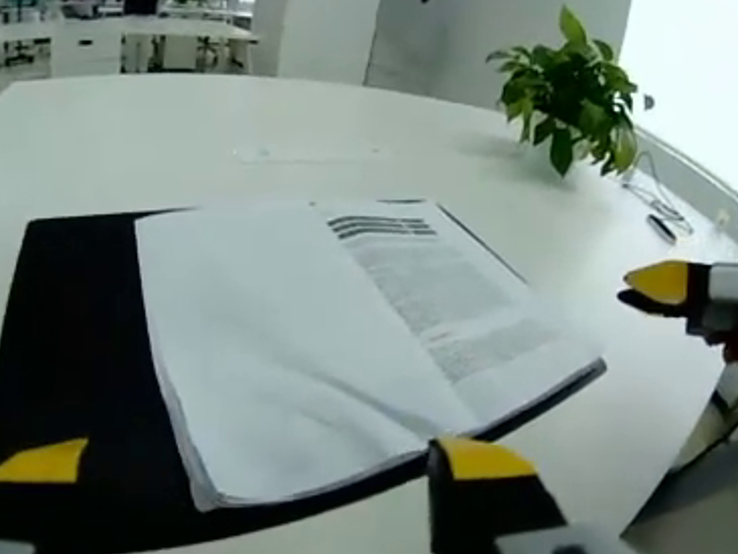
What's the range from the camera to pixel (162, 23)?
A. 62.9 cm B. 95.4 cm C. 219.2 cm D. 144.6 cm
C
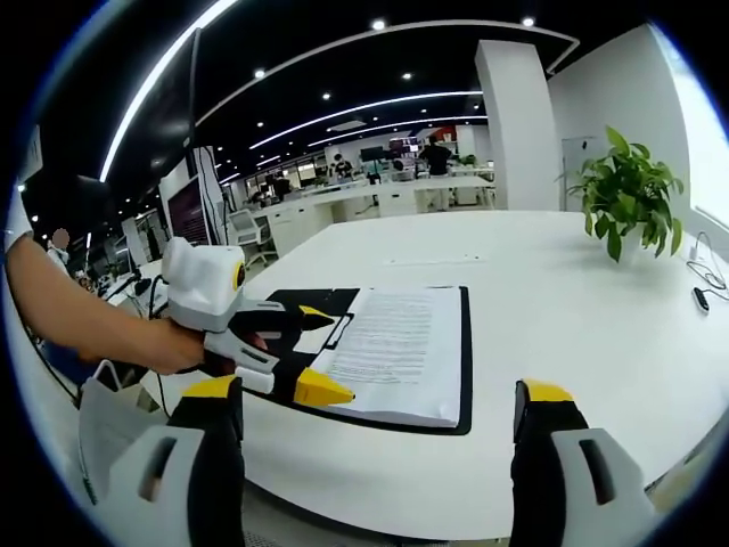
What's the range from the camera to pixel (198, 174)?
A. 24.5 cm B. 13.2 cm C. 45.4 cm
C
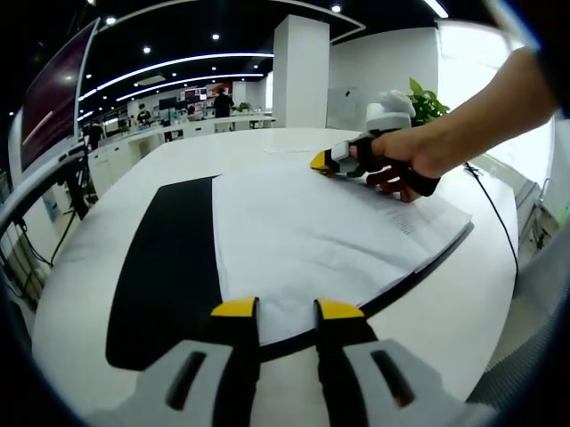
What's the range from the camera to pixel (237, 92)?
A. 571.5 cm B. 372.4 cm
A
